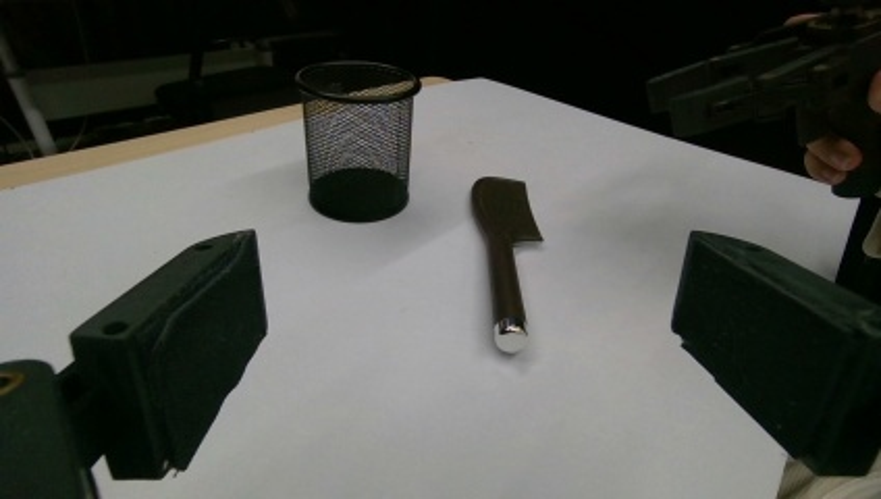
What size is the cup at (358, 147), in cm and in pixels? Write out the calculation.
Physical size ~ 12.8 cm
Endpoints: (358, 61), (358, 221)
Apparent size = 221 - 61 = 160 px
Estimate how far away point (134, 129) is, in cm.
177.5
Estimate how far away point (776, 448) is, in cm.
22.5
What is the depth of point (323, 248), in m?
0.323
